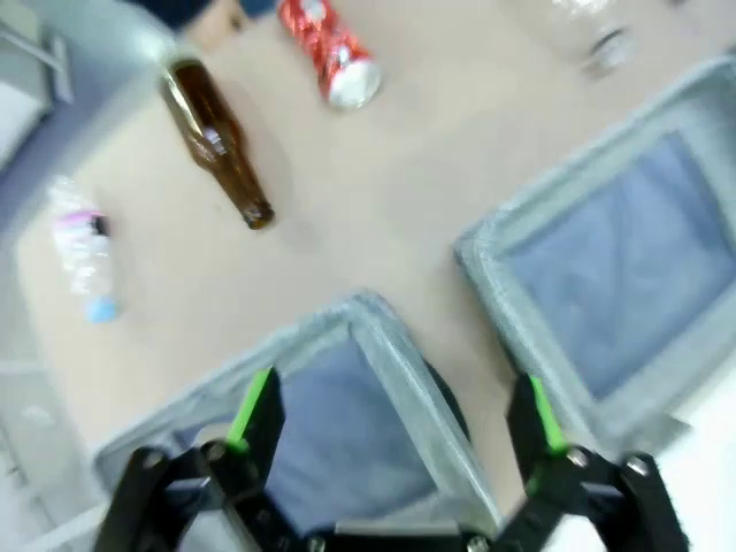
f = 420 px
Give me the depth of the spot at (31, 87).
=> Around 130.6 cm.
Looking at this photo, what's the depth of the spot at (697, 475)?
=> Around 28.4 cm.
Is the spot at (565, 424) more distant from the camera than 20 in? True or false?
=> False.
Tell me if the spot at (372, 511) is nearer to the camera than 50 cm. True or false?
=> True.
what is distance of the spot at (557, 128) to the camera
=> Around 32.8 cm.
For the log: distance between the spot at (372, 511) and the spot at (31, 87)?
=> Around 213.1 cm.
